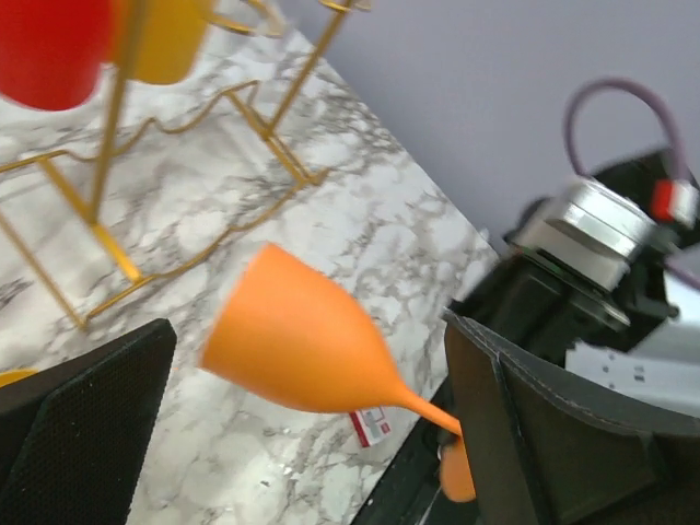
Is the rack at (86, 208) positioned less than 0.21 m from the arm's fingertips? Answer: no
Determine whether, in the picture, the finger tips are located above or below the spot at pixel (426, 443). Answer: above
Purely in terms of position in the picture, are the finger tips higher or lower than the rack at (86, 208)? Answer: lower
